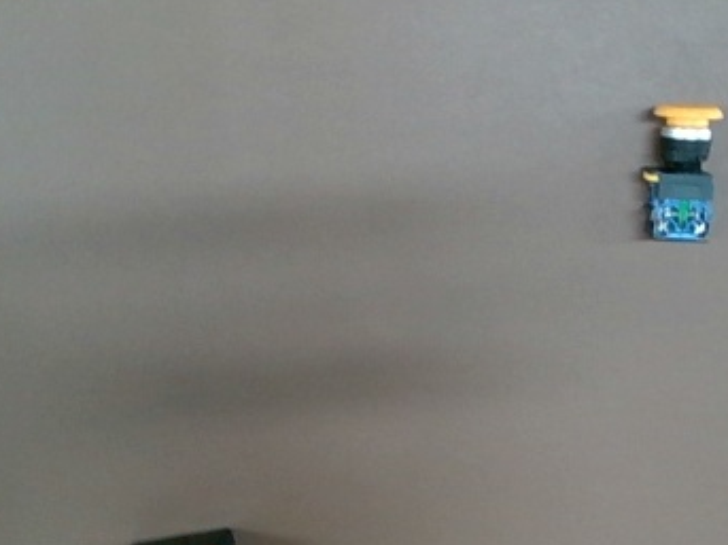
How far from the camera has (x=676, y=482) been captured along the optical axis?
51.5 centimetres

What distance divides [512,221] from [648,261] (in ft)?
0.289

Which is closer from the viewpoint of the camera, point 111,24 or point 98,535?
point 111,24

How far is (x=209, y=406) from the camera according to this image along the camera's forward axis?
1.794ft

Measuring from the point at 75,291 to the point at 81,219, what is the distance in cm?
4.6

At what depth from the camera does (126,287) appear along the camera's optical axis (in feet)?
1.765

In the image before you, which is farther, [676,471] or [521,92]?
[676,471]

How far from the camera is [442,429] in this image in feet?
1.735

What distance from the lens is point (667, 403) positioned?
0.506 metres

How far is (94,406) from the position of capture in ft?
1.826

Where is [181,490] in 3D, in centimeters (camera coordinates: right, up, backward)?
(-12.0, -14.6, -56.1)

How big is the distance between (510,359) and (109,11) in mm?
314

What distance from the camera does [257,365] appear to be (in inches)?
21.13

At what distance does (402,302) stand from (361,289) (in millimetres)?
26

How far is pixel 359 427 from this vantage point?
1.758 ft

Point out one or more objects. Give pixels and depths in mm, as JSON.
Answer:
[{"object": "orange-yellow-capped button", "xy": [682, 179], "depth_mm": 452}]

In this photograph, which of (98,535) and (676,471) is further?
(98,535)

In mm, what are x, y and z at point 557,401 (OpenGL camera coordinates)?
(124, -84, -515)
